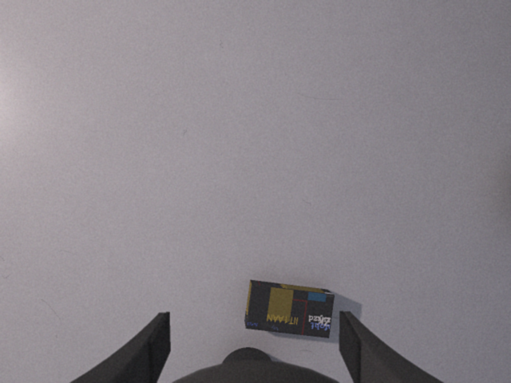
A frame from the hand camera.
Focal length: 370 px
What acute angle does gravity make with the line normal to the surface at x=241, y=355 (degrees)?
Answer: approx. 88 deg
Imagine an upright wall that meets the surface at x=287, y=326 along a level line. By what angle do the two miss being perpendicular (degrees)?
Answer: approx. 0 deg
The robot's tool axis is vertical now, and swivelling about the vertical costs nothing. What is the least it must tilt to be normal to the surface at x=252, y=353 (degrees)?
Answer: approx. 88 deg
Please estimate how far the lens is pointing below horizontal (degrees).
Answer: approx. 85 deg
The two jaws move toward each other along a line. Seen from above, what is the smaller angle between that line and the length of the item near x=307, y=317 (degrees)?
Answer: approx. 8 deg
